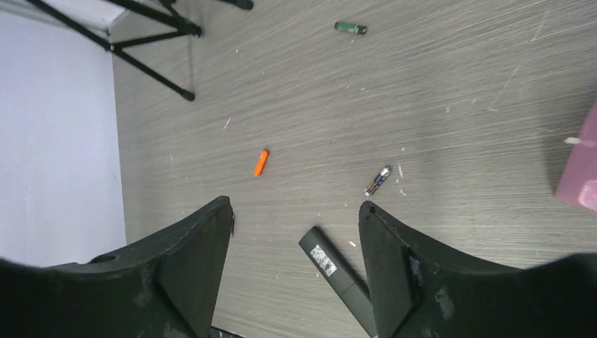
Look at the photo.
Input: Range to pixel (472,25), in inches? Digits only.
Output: 12.0
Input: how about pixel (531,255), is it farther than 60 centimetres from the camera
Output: nope
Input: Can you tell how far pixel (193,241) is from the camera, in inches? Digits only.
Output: 3.8
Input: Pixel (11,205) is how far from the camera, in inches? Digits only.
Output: 26.6
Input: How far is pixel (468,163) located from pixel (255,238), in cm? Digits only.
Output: 33.2
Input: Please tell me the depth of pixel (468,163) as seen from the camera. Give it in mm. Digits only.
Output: 313
